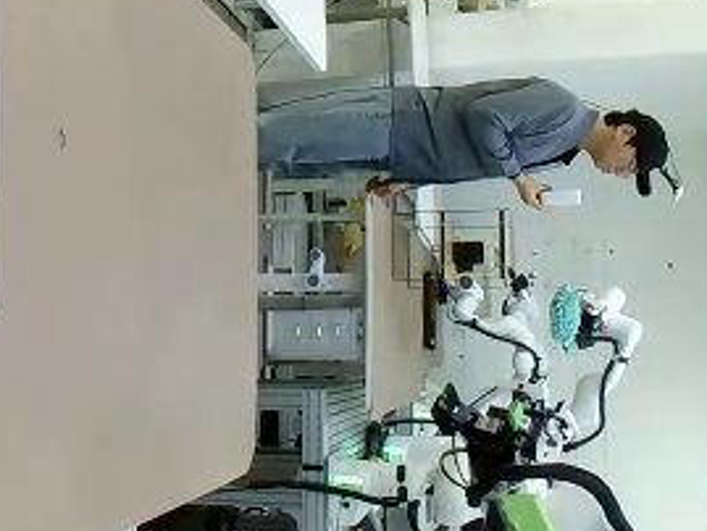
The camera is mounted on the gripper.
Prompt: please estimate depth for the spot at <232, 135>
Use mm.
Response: 1209 mm

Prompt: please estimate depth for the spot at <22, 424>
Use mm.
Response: 685 mm

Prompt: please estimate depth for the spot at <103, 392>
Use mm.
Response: 829 mm

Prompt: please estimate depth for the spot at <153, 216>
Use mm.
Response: 943 mm

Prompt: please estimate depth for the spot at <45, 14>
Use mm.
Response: 726 mm

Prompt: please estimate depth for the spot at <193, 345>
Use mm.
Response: 1054 mm

